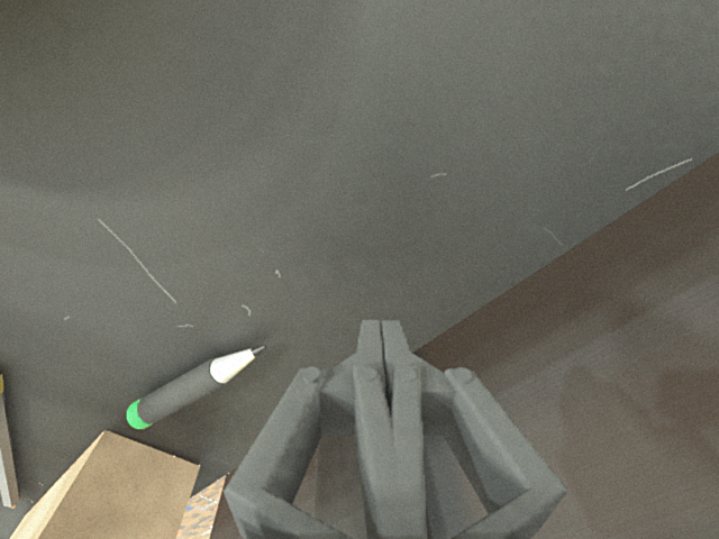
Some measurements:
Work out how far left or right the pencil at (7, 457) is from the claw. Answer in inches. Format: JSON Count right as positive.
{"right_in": -8.8}
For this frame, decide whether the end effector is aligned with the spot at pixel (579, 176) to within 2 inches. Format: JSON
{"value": false}
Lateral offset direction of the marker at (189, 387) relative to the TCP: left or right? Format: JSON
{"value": "left"}
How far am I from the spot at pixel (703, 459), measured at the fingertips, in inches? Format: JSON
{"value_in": 14.7}
